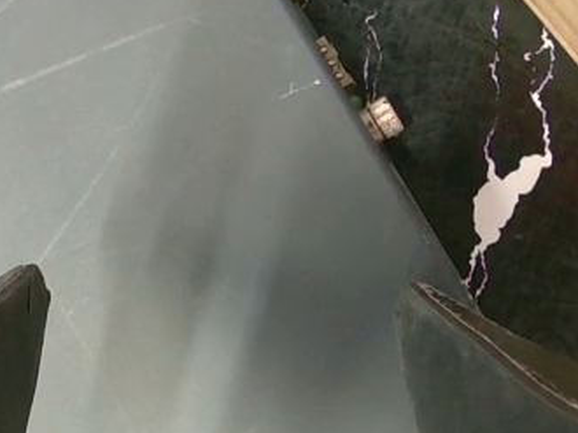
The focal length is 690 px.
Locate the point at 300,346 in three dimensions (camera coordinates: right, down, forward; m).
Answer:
(0.002, 0.031, 0.164)

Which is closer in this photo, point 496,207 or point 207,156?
point 207,156

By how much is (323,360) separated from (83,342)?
0.065 meters

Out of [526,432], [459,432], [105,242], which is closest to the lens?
[526,432]

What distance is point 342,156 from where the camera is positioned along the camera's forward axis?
0.521ft

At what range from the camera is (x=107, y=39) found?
0.569 ft

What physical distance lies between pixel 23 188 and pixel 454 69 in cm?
12.3

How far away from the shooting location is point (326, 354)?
16.2 cm

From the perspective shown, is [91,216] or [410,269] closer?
[410,269]

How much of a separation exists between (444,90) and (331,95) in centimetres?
4.9

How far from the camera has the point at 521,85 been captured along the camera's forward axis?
0.189 m

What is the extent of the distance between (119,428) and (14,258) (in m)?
0.055

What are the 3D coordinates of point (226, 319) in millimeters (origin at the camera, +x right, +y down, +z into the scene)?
(-15, 25, 169)

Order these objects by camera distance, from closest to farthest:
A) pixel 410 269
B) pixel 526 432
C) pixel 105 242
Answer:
pixel 526 432
pixel 410 269
pixel 105 242

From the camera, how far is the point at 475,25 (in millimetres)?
191

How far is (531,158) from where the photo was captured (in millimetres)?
189

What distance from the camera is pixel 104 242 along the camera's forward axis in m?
0.177

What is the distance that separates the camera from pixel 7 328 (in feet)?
0.395

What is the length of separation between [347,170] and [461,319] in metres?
0.052

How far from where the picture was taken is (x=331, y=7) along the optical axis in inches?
7.91

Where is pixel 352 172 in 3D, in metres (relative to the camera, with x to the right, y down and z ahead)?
(0.014, -0.010, 0.158)

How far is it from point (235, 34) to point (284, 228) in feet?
0.158

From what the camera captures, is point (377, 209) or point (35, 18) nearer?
point (377, 209)
